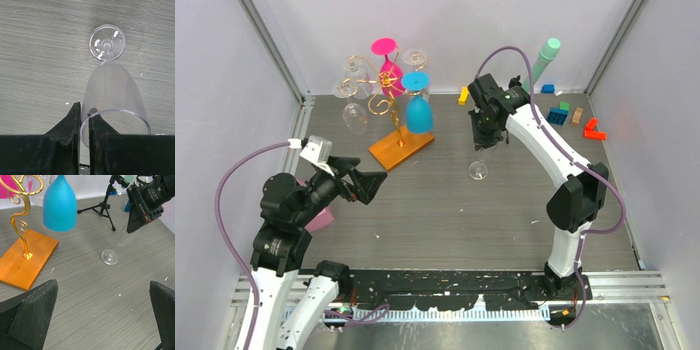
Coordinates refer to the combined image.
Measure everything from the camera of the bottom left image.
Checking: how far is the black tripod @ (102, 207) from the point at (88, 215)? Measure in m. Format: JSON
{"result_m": 0.076}

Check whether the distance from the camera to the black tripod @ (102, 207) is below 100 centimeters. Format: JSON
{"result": true}

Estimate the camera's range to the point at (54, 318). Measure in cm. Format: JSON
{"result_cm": 44.9}

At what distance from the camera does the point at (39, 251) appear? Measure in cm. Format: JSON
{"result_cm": 54.3}

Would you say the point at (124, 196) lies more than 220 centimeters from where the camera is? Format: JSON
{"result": false}

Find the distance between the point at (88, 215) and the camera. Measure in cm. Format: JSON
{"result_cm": 73.9}

